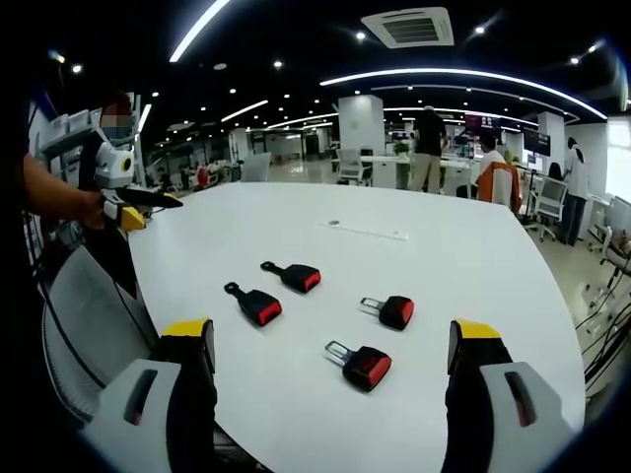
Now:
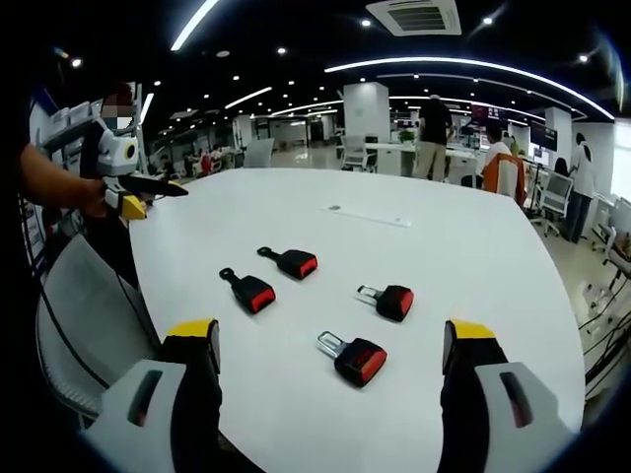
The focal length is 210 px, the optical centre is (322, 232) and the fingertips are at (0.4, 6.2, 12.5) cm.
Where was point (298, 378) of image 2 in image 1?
[307, 386]
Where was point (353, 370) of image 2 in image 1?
[361, 375]
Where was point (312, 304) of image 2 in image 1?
[316, 315]
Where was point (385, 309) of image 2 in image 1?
[387, 319]
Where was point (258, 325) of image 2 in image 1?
[266, 337]
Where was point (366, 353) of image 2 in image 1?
[371, 360]
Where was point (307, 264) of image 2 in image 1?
[310, 278]
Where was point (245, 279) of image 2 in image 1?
[250, 293]
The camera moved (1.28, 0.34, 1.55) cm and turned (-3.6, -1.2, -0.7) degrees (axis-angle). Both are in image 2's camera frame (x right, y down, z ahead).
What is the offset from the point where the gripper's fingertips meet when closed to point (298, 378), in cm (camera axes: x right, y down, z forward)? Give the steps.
Match in image 1: (307, 386)
Lens distortion: too large to triangulate
Depth ≈ 20.9 cm
Right of the camera ≈ -3.0 cm
Down from the camera ≈ 18.0 cm
From the fingertips = (right, down, depth) - fingertips = (-3.0, 18.0, 20.9) - (0.4, 6.2, 12.5) = (-3.4, 11.8, 8.4) cm
Would closing now pinch that exact spot? no
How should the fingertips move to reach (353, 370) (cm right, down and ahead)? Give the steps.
Match in image 1: (361, 375)
Lens distortion: too large to triangulate
Depth ≈ 19.3 cm
Right of the camera ≈ 3.4 cm
Down from the camera ≈ 15.2 cm
From the fingertips = (right, down, depth) - fingertips = (3.4, 15.2, 19.3) - (0.4, 6.2, 12.5) = (3.0, 9.0, 6.8) cm
Would closing now pinch that exact spot? no
